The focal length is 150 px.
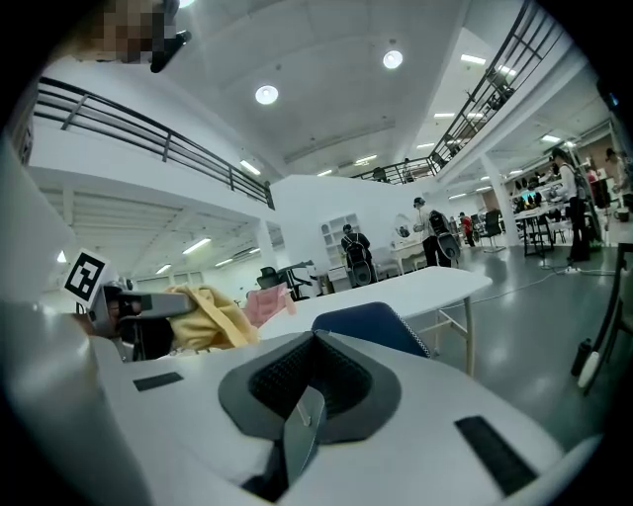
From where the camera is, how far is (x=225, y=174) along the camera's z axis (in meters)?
2.636

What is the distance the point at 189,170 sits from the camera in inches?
69.34

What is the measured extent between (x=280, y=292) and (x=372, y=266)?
1.902 metres

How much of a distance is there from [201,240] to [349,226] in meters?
3.412

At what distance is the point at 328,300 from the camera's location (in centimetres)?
101.2

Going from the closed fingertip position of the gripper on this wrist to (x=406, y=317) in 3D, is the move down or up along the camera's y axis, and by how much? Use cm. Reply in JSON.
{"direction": "down", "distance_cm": 18.1}

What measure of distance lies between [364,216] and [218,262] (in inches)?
236.89

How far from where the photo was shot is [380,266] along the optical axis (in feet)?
11.153

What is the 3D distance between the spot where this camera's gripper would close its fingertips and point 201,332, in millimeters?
170

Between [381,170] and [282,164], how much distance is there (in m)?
4.117

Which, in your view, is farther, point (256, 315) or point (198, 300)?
point (256, 315)

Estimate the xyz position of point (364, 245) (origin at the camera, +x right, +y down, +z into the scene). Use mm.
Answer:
(904, -172, 2804)

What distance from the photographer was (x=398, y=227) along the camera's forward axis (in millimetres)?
3487

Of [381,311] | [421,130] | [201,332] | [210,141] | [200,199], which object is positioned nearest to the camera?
[201,332]

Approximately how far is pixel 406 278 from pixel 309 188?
3.580m

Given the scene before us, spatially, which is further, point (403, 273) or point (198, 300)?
point (403, 273)

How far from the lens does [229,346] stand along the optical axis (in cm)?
18.3

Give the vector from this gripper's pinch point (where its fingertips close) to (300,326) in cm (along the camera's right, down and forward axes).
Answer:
(-7.9, 30.1, 57.7)

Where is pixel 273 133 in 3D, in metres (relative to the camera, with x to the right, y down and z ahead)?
(-1.667, -4.544, 4.574)

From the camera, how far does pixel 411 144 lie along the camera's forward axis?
17.391ft

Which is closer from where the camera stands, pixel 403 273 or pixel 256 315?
pixel 256 315

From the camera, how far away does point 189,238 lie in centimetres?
317.9

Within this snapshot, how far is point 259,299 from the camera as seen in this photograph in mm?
2009

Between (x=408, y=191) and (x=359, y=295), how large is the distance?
3.975 meters

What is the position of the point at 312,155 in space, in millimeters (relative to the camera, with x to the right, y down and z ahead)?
(-274, -4704, 6309)

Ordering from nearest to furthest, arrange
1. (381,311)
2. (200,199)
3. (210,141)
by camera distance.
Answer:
(381,311), (200,199), (210,141)

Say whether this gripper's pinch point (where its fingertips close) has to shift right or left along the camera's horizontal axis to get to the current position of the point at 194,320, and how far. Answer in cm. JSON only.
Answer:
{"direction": "left", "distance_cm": 15.5}
